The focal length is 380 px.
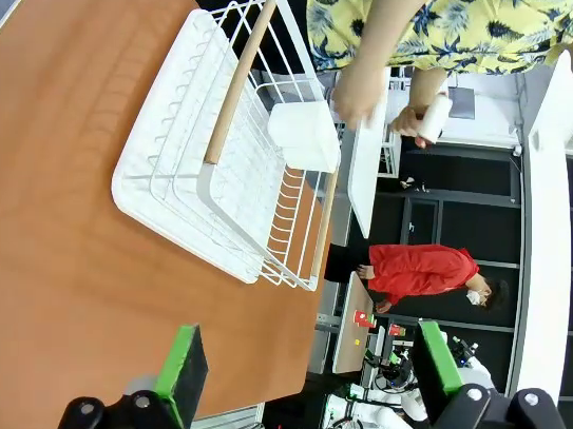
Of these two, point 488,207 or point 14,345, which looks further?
point 488,207

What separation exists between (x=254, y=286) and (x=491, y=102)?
5.648 metres

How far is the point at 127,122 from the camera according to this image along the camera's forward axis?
16.19 inches

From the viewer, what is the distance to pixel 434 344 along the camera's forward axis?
13.8 cm

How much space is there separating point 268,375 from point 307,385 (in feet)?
4.173

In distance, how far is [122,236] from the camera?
0.422m

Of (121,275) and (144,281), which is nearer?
(121,275)

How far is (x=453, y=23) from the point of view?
0.675m

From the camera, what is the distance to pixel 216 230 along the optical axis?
618 millimetres

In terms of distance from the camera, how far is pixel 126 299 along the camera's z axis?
429 mm

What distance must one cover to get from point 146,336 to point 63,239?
0.612 ft

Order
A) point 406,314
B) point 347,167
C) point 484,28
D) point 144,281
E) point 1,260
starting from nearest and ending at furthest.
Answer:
point 1,260 < point 144,281 < point 484,28 < point 347,167 < point 406,314

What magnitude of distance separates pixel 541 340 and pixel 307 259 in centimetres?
409.5

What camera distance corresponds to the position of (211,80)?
55.8cm

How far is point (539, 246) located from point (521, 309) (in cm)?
82.4

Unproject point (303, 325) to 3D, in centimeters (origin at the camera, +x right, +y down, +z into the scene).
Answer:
(4.9, 33.4, 112.1)

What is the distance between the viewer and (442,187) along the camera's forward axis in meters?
5.250

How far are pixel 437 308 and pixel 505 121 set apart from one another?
2969 mm

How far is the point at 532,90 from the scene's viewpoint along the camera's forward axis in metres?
4.160

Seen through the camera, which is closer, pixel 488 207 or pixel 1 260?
pixel 1 260

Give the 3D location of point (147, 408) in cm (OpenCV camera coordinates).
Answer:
(-4.0, 5.5, 9.4)

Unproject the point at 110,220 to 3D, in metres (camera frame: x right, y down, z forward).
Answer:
(-0.198, 0.006, 0.401)

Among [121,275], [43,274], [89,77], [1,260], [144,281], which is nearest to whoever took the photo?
[1,260]
